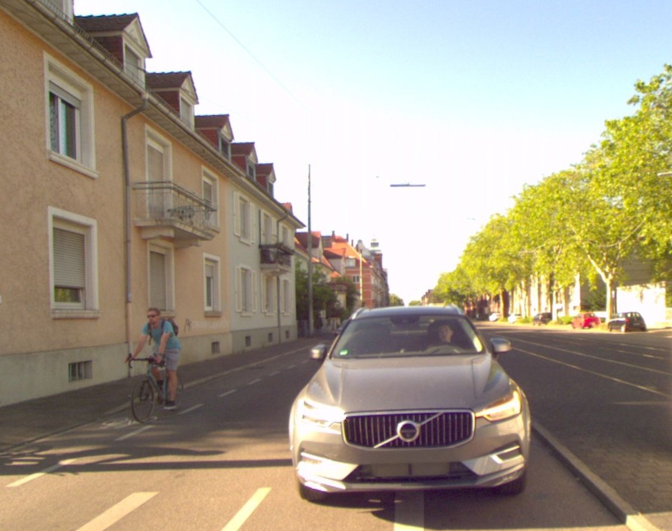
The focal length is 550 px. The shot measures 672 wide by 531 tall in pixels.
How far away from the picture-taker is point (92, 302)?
13.4m

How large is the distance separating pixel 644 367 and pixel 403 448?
12.2 meters

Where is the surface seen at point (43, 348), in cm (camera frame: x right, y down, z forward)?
(-569, 171, 1157)

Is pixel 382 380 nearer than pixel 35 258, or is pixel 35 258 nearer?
pixel 382 380

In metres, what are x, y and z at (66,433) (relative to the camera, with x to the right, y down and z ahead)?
(-4.17, 2.69, 9.02)

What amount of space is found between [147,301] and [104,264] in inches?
89.0

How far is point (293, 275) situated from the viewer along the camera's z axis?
3477cm

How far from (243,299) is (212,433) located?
16.6m

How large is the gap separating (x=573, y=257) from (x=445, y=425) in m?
51.7

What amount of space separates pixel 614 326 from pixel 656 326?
4.08 meters

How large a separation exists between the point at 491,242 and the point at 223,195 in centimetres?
5946

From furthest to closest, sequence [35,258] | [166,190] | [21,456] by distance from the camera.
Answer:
[166,190], [35,258], [21,456]

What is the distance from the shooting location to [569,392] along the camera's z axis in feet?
31.6

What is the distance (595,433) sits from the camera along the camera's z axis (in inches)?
251

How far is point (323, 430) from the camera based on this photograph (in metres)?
3.85

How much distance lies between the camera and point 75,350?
12.6 meters

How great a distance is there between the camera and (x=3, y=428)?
9253 millimetres

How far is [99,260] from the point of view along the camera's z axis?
13728 mm

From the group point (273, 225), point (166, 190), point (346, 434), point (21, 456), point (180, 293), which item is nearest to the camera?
point (346, 434)

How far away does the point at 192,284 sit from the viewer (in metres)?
19.1

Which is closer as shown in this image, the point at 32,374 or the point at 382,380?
the point at 382,380

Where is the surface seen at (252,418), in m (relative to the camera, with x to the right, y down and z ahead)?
(-1.37, 2.64, 9.34)
